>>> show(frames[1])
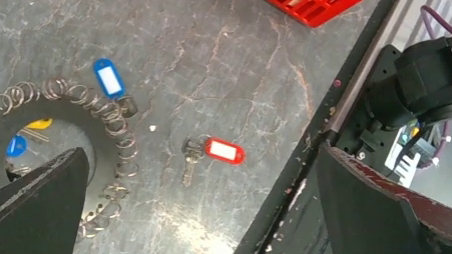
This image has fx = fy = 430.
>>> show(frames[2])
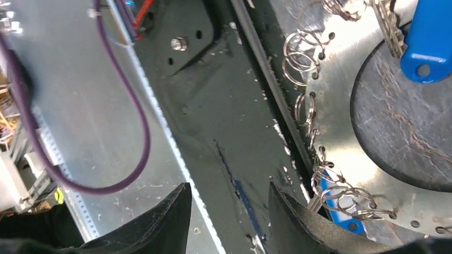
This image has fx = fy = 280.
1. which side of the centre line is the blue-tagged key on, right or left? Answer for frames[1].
Left.
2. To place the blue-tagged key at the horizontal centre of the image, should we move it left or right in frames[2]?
Left.
